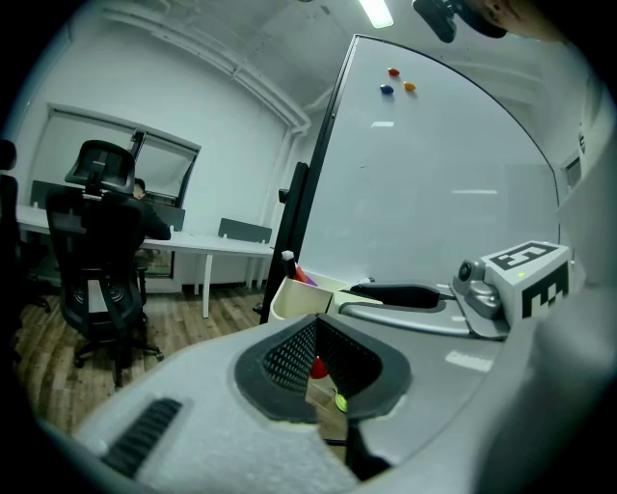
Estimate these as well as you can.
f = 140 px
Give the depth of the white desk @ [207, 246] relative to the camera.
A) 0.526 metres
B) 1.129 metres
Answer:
B
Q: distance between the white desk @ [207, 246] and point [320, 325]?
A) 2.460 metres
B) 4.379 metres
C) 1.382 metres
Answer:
C
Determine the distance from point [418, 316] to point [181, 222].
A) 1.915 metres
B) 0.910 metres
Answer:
A
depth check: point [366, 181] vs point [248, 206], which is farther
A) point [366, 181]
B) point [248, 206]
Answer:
B
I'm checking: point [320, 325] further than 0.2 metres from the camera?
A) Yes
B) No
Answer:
B
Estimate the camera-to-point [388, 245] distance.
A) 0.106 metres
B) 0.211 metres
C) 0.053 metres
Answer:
B
